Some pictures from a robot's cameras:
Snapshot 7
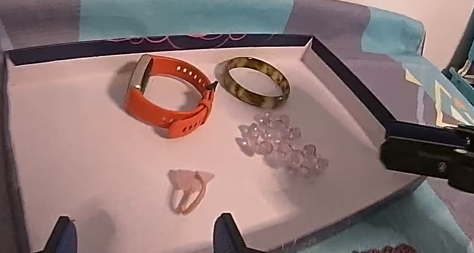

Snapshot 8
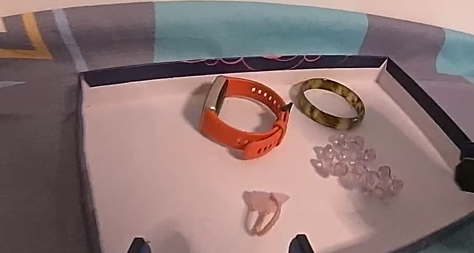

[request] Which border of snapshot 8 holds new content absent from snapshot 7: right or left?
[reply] Left
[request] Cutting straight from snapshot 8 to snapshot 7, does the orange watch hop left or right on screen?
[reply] Left
